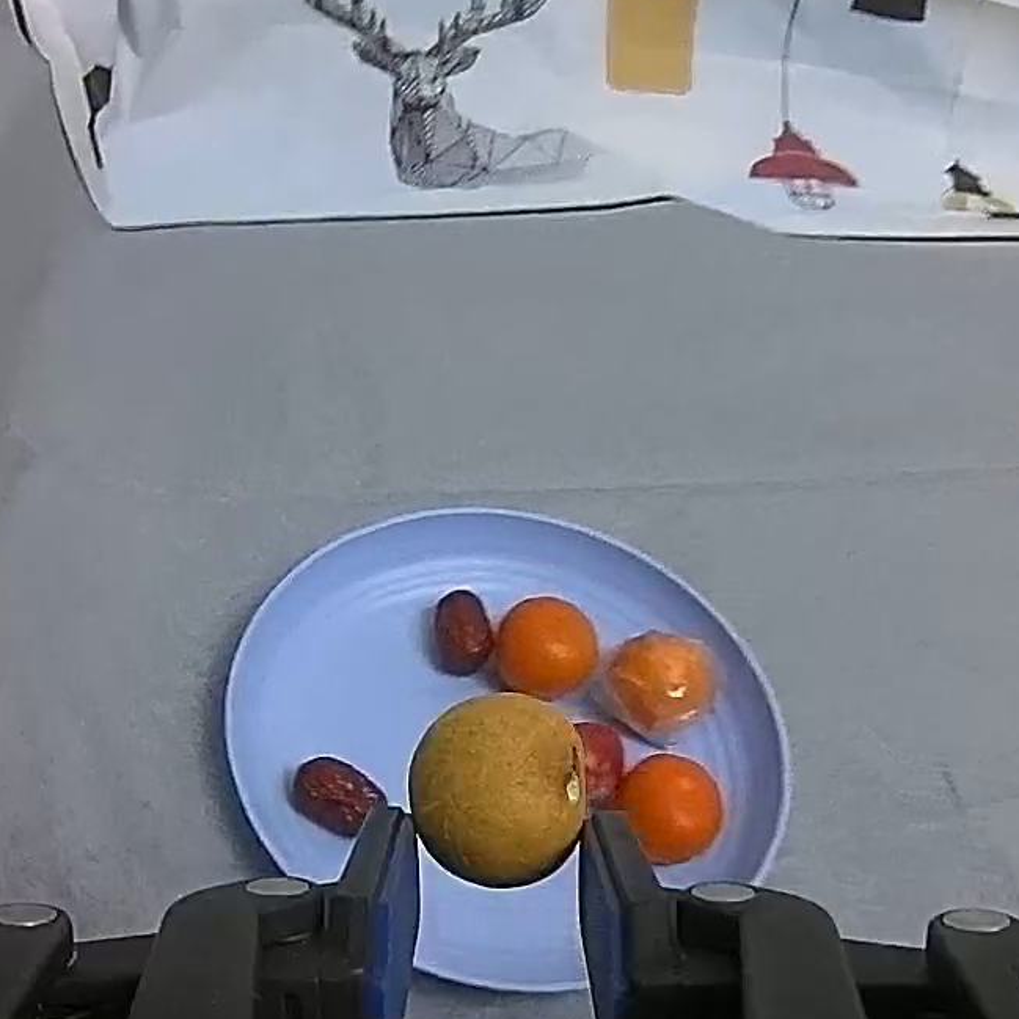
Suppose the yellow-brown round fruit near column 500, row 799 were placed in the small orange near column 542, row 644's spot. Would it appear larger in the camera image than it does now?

no

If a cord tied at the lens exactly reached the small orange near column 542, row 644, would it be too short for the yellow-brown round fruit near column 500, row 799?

no

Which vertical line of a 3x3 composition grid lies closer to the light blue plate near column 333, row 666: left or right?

left

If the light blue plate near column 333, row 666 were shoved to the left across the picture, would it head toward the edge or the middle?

the edge

